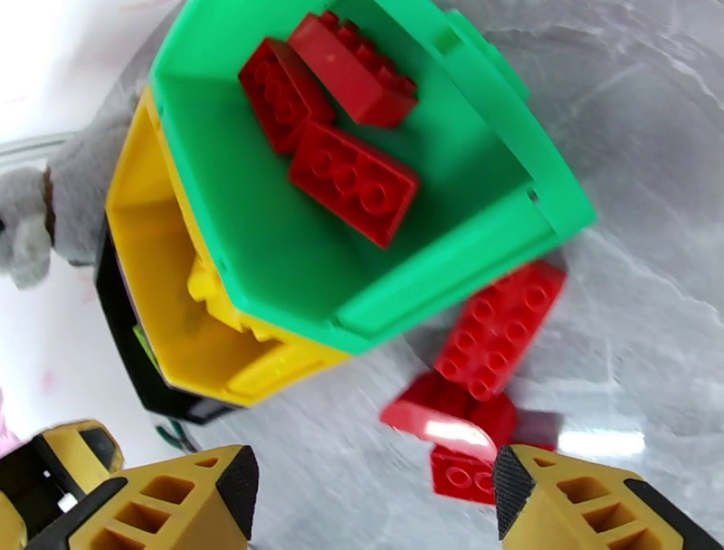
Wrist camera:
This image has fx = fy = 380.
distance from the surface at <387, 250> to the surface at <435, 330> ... 4.6 cm
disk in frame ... false
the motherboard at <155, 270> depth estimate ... motherboard not visible
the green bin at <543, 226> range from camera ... 11.4 cm
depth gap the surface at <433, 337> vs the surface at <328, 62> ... 4.5 cm
